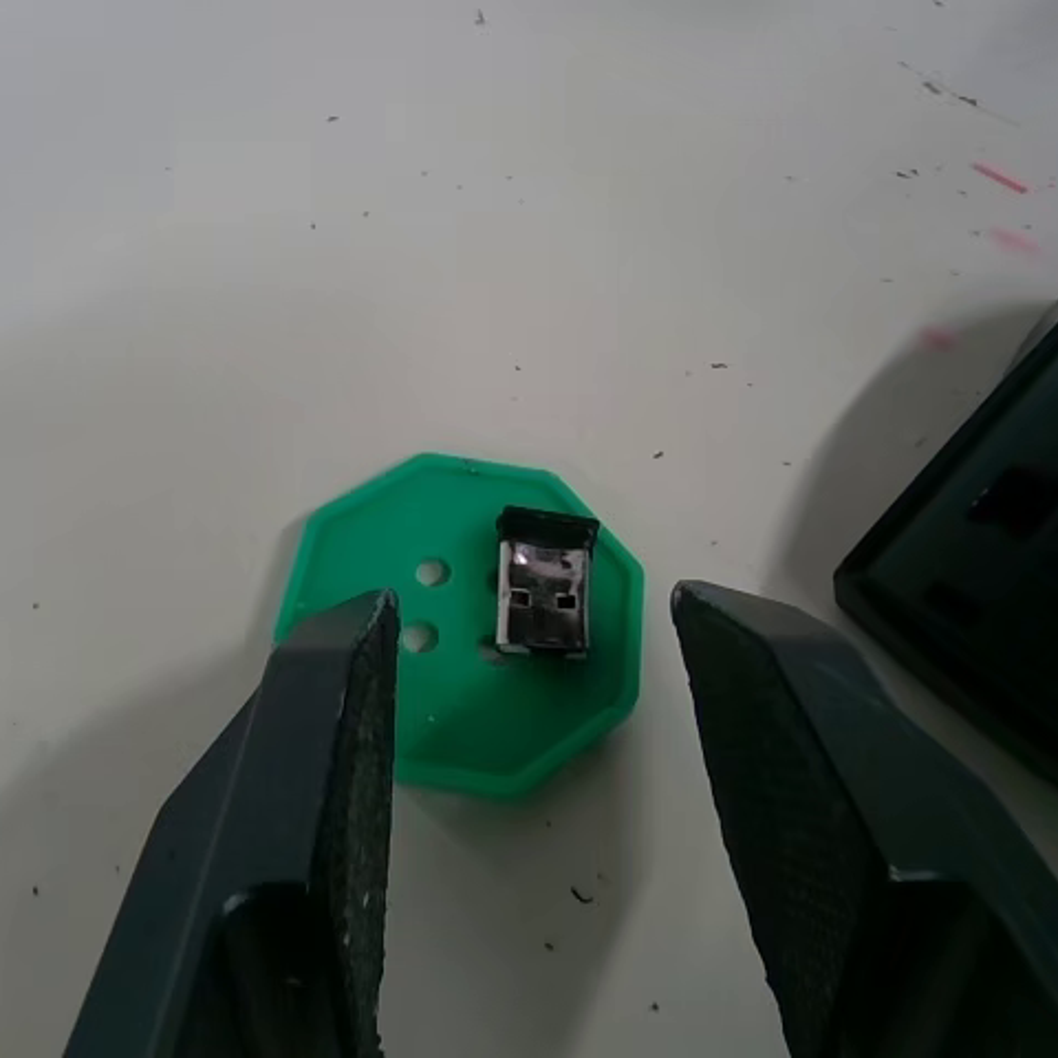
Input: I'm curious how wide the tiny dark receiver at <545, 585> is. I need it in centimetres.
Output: 1.2 centimetres, roughly.
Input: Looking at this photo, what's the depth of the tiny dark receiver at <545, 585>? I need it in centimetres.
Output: The depth is 11.4 centimetres.
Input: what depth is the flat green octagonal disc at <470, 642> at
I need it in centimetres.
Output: It's 11.3 centimetres away.
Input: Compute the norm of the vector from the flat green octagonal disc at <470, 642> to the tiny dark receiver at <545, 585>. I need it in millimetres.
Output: I'd say 12 millimetres.
